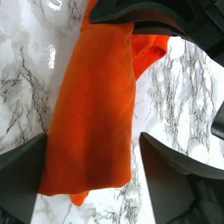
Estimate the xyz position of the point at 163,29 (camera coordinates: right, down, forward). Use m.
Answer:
(0.037, -0.060, 0.135)

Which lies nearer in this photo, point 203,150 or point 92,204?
point 92,204

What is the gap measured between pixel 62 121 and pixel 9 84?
0.262 feet

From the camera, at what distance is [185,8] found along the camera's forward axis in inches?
3.42

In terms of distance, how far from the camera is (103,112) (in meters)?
0.137

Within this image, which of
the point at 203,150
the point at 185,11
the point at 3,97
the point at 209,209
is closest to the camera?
the point at 209,209

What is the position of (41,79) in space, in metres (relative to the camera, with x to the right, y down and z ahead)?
(-0.072, -0.033, 0.182)

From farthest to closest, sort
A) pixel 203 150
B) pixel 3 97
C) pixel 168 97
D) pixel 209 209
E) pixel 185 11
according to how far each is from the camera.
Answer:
pixel 203 150, pixel 168 97, pixel 3 97, pixel 185 11, pixel 209 209

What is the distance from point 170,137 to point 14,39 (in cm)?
23.6

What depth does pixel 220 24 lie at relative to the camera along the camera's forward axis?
0.080 meters

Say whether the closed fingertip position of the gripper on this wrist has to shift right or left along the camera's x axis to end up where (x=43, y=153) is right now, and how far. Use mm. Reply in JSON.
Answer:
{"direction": "left", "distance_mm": 35}

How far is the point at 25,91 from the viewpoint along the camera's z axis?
0.578 ft

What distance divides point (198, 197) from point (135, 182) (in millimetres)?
207

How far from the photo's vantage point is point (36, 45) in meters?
0.176

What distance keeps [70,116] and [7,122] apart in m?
0.083

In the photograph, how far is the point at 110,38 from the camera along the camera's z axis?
142 mm

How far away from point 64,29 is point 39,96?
0.074 metres

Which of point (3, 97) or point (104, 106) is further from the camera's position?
point (3, 97)

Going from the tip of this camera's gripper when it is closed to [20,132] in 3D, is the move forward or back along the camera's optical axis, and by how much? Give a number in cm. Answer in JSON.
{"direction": "forward", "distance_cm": 3.0}

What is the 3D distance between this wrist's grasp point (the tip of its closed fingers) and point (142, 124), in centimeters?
11.4

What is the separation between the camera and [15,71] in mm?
170

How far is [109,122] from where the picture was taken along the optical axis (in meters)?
0.139

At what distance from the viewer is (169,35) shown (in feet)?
0.473

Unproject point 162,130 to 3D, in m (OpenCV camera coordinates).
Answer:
(0.071, 0.026, 0.267)

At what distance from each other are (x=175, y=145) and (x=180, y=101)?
0.221ft

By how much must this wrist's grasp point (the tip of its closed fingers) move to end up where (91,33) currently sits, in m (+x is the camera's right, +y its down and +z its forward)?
(-0.001, -0.084, 0.001)

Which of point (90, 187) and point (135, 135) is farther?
point (135, 135)
